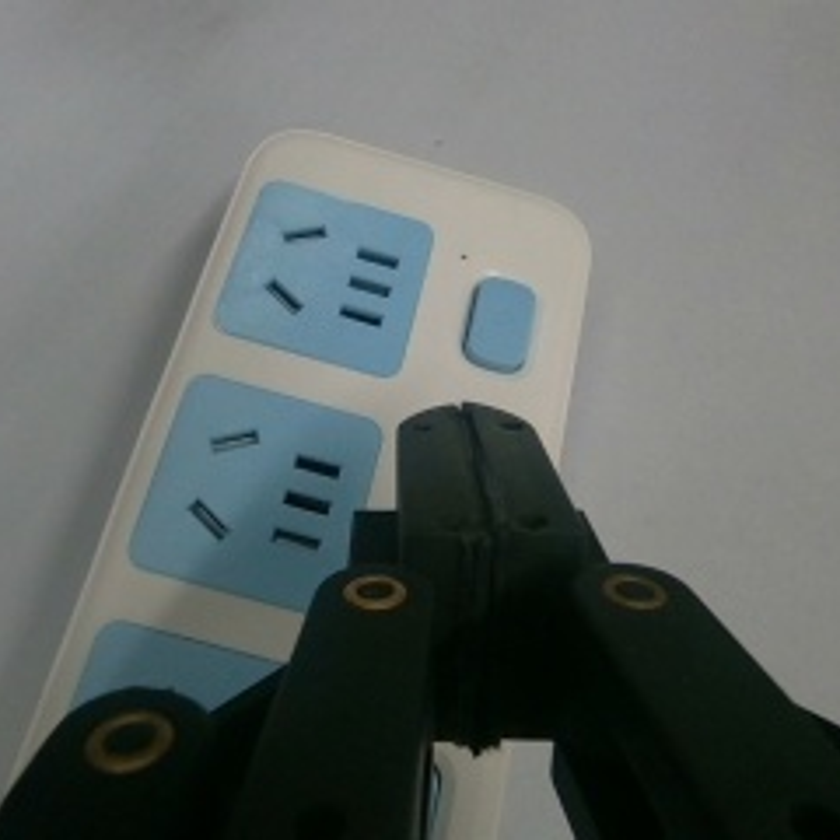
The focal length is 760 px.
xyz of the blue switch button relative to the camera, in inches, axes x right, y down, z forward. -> (0.8, -0.7, 5.5)
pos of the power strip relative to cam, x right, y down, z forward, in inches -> (0.0, -0.9, 5.5)
